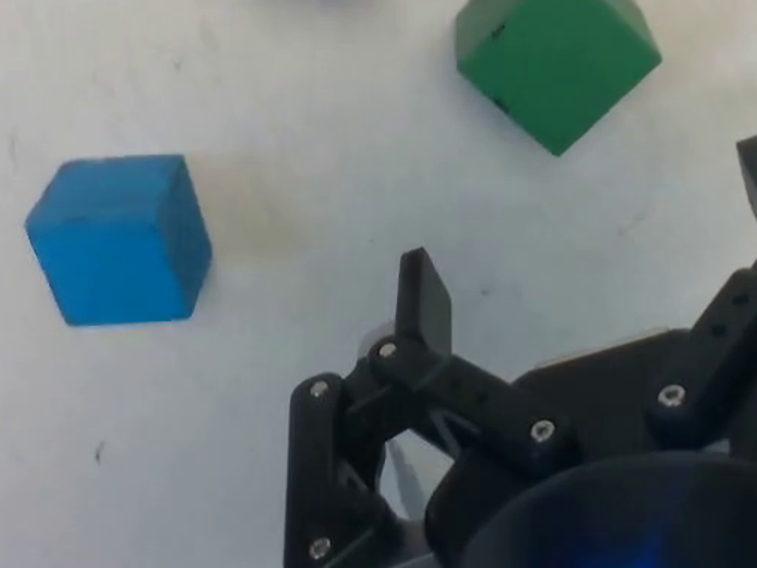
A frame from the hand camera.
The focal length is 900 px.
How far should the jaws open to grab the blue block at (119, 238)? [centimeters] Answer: Somewhere near 7.1 centimeters.
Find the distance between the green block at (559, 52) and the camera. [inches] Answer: Looks like 11.9 inches.
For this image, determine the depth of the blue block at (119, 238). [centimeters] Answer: It's roughly 34.2 centimeters from the lens.
